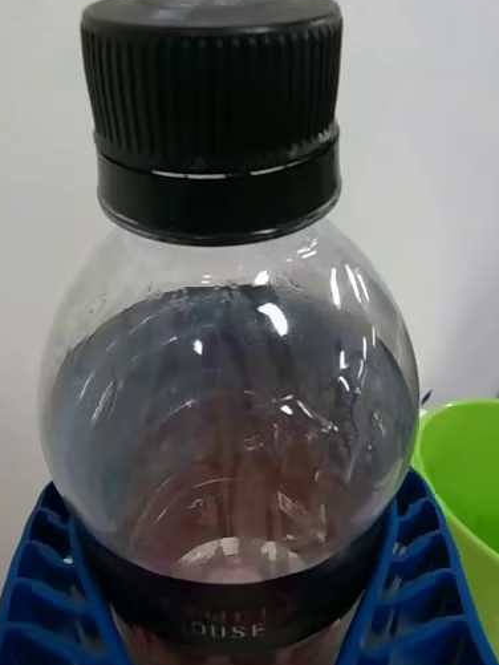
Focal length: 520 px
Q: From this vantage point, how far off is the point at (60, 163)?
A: Around 0.199m.
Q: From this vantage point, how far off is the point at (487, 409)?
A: Around 0.384m.
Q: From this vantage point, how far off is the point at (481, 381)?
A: Around 0.987m.
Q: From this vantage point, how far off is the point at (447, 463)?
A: Around 0.391m.
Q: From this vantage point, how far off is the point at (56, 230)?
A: Around 0.210m.
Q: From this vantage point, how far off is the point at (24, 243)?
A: Around 0.203m.
